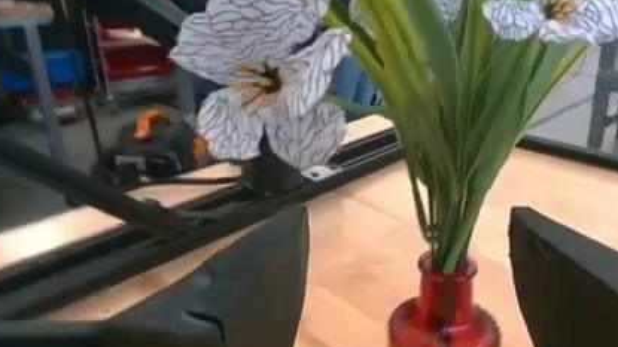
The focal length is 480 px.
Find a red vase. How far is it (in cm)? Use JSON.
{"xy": [443, 344], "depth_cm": 24.0}
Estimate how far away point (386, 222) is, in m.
0.532
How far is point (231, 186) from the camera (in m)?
0.560
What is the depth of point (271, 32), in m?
0.178
